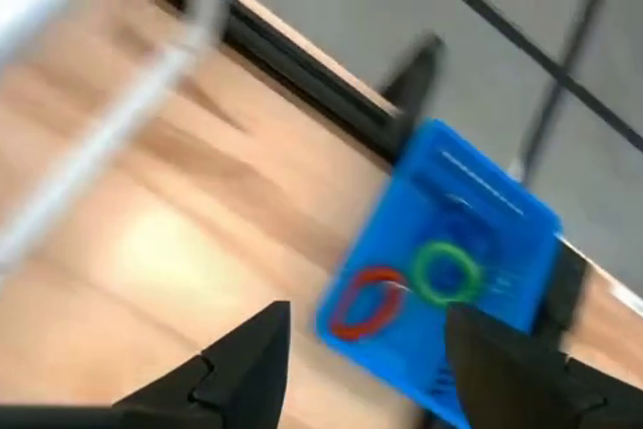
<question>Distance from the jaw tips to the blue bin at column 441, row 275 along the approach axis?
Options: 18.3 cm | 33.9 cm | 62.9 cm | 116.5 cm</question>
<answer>18.3 cm</answer>
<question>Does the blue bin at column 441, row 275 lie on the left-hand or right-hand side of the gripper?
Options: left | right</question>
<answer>right</answer>
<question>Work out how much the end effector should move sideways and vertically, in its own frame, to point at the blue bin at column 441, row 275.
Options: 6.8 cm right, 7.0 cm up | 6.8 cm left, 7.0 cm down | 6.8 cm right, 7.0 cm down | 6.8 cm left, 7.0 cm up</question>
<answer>6.8 cm right, 7.0 cm down</answer>
